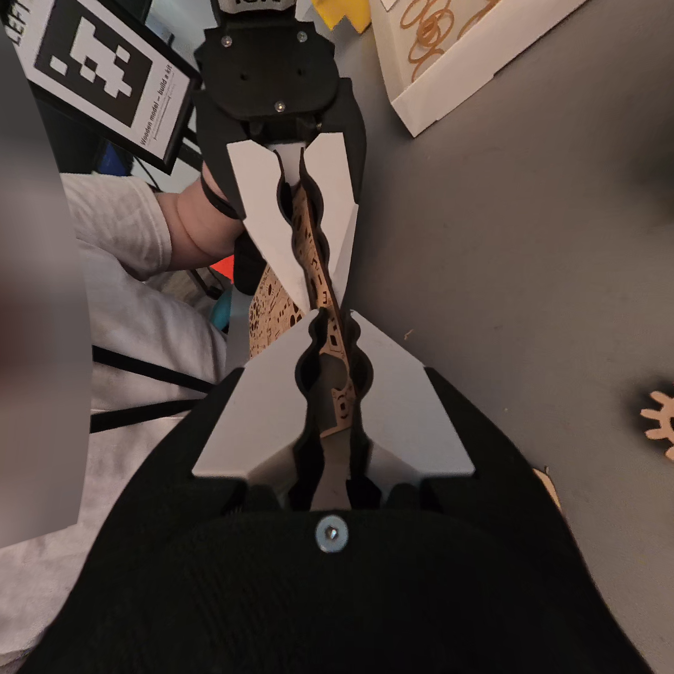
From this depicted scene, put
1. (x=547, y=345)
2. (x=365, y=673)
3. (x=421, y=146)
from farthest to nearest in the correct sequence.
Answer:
1. (x=421, y=146)
2. (x=547, y=345)
3. (x=365, y=673)

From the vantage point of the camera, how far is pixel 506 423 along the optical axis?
0.135 meters

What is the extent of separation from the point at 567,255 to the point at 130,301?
385 mm

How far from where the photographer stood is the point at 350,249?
0.163m

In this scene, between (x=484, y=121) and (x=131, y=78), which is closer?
(x=484, y=121)

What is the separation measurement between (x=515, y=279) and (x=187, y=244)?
0.390m

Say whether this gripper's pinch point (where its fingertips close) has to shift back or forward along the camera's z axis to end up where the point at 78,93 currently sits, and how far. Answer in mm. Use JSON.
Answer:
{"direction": "forward", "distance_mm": 409}

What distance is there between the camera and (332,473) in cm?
19.7

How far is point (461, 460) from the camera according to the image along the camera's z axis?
0.066 m

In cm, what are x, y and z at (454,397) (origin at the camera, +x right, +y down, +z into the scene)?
(3.5, 1.8, 8.4)

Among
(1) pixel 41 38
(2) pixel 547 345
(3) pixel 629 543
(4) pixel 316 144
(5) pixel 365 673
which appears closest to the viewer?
(5) pixel 365 673

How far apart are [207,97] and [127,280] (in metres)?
0.254

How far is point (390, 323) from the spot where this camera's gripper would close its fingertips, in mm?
57

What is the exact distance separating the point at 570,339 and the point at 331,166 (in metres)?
0.148

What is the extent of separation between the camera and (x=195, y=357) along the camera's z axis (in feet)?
1.139

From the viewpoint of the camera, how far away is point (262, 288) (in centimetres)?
26.0

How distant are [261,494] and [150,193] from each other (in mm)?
417

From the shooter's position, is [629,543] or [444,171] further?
[444,171]

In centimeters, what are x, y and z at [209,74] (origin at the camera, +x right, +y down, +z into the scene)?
(-6.7, -13.7, 14.8)

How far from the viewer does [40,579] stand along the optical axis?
19.6 centimetres

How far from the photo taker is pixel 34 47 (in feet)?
1.678

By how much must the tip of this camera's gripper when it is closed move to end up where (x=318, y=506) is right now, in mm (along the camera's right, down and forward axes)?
(-11, 132, 46)

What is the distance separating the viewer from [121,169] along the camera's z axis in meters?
1.321

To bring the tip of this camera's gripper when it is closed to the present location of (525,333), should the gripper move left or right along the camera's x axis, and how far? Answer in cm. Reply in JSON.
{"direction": "right", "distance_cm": 9.4}

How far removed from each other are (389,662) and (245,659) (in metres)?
0.019

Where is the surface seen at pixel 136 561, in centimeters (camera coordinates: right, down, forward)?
(-3.6, 4.0, 5.0)

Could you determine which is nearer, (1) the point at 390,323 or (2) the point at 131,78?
(1) the point at 390,323
